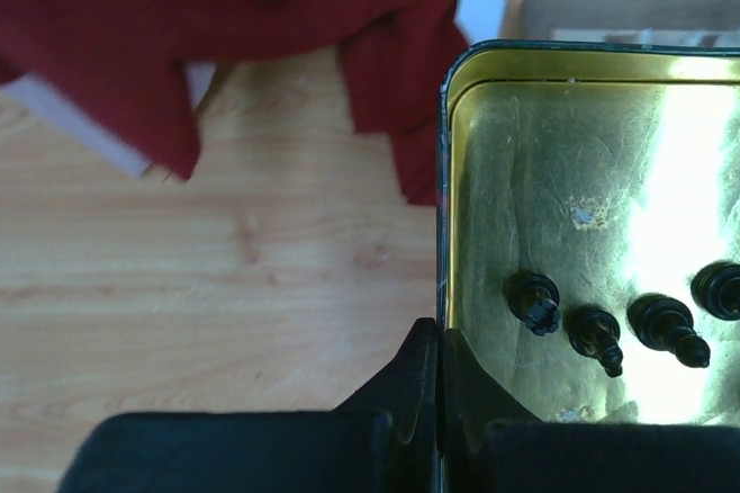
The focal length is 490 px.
What distance separates the black pawn at [660, 315] from the camera?
Answer:
Estimated at 0.168 metres.
Checking: how far is the gold tray at [647, 163] from my camera right now?
Answer:
Looks like 0.163 metres.
How wide is the black pawn at [660, 315] where the fingers would close on it?
Answer:
Maybe 0.018 metres.
